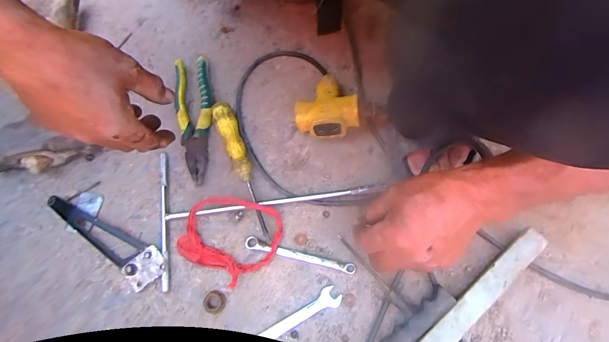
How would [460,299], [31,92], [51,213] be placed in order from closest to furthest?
[31,92], [460,299], [51,213]

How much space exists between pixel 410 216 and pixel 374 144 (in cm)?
17.7

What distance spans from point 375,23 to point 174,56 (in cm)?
31.7

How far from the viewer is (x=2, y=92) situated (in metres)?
0.507

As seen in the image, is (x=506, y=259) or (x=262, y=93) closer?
(x=506, y=259)

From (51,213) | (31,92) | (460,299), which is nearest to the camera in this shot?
(31,92)

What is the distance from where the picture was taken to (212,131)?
46.9cm

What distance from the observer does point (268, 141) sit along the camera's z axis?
1.526 ft

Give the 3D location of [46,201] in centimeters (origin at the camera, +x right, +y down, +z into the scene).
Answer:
(-34.8, 4.2, 44.4)

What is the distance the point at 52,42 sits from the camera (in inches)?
9.26

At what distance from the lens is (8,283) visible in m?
0.411

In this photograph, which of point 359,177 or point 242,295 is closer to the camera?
point 242,295

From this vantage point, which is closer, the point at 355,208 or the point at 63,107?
the point at 63,107

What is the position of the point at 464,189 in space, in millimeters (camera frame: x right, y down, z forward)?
(144, 17, 296)

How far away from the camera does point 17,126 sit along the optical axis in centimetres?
41.8

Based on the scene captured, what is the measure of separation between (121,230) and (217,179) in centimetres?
13.7

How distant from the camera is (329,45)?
0.515 meters

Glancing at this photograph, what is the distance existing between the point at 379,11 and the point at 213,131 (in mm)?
315

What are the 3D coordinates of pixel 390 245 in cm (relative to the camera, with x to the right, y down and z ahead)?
(8.0, 6.9, 30.8)

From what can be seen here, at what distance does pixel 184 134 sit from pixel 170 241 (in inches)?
5.65

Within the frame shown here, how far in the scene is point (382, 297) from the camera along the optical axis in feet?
1.302

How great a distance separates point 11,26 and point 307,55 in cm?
36.6

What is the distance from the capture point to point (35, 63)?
0.231 m
